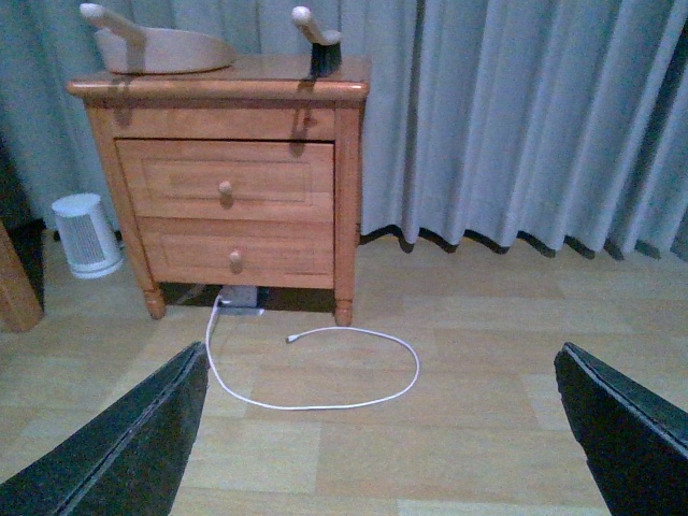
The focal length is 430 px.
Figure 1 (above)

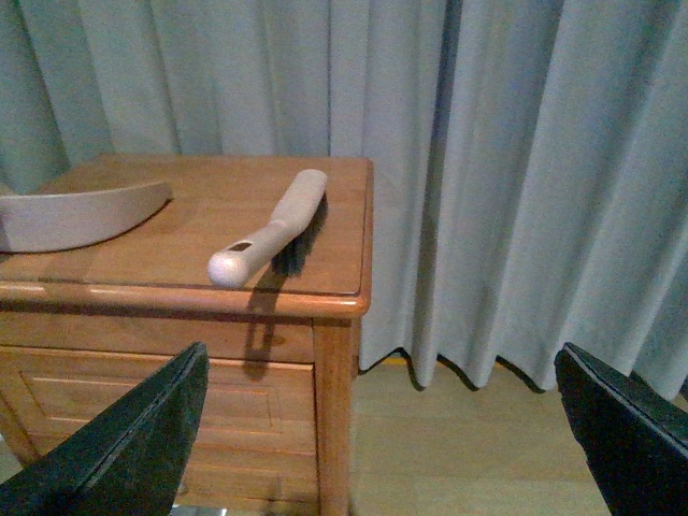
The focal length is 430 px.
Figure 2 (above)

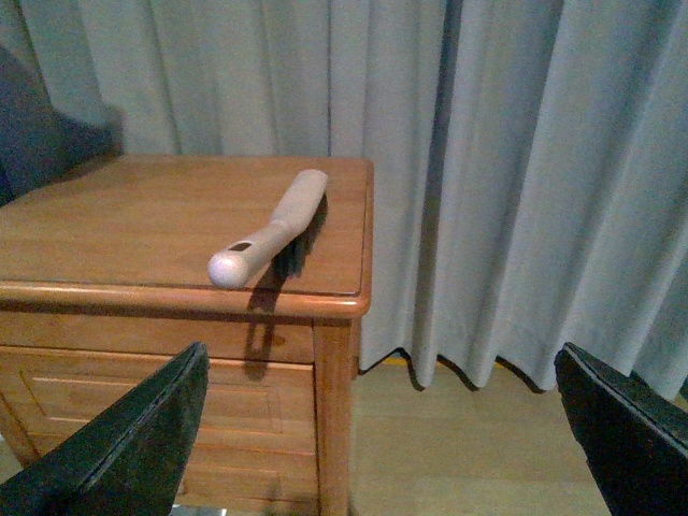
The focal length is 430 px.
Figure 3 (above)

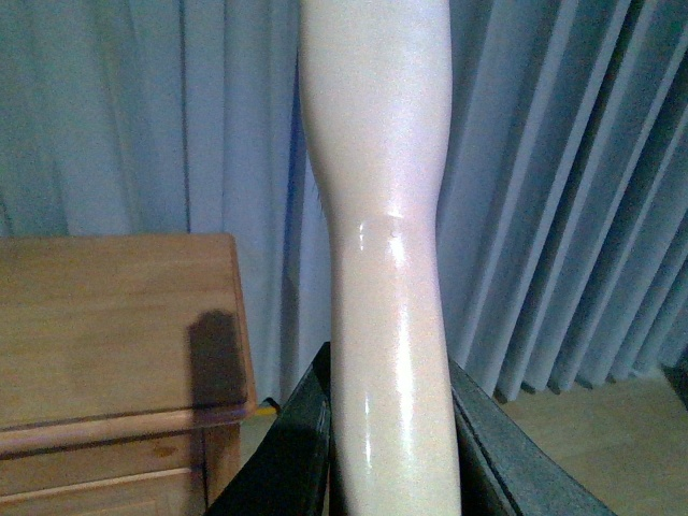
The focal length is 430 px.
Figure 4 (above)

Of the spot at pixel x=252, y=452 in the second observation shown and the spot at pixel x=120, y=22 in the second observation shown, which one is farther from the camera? Between the spot at pixel x=252, y=452 in the second observation shown and the spot at pixel x=120, y=22 in the second observation shown, the one that lies farther from the camera is the spot at pixel x=120, y=22 in the second observation shown.
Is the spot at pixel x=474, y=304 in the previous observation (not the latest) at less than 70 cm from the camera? Nope
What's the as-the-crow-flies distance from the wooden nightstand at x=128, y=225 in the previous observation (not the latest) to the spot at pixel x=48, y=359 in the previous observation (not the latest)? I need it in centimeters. The wooden nightstand at x=128, y=225 in the previous observation (not the latest) and the spot at pixel x=48, y=359 in the previous observation (not the latest) sit about 17.6 cm from each other.
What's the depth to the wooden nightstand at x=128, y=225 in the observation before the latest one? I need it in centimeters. The wooden nightstand at x=128, y=225 in the observation before the latest one has a depth from the camera of 52.3 cm.
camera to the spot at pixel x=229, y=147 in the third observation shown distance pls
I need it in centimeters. Relative to the camera, the spot at pixel x=229, y=147 in the third observation shown sits at a depth of 76.9 cm.
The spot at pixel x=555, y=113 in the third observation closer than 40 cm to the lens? Nope
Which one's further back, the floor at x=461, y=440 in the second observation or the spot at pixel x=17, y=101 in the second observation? Of the floor at x=461, y=440 in the second observation and the spot at pixel x=17, y=101 in the second observation, the camera is farther from the floor at x=461, y=440 in the second observation.
